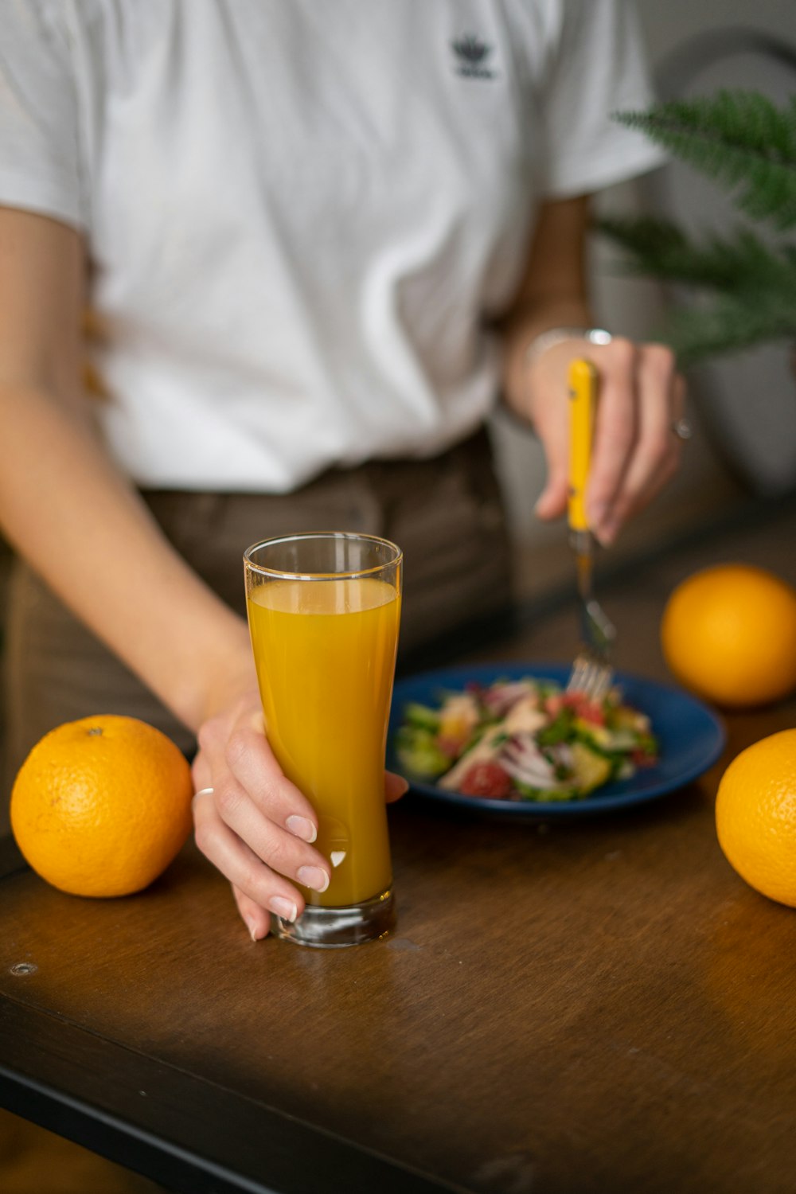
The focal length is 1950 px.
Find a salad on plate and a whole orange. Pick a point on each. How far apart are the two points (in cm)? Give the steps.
Salad on plate: pixel (524, 740), depth ≈ 98.3 cm
Whole orange: pixel (102, 805), depth ≈ 87.5 cm
Offset in the image plane ≈ 19.8 cm
Depth offset = 98.3 - 87.5 = 10.8 cm
Straight-line distance = √(offset in the image plane² + depth offset²) = √(19.8² + 10.8²) = 22.6 cm
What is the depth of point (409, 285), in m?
1.201
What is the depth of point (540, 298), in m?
1.369
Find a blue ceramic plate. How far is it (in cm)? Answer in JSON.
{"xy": [649, 696], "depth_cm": 106.3}
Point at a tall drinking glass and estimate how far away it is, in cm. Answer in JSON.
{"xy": [329, 712], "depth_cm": 84.7}
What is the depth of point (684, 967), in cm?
83.6
